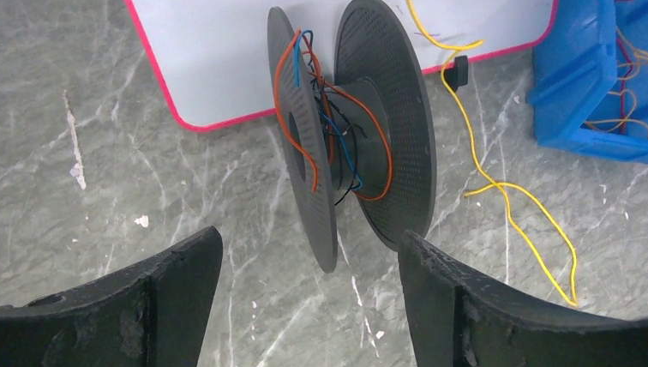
(1) Is there a blue bin in this image?
Solution: Yep
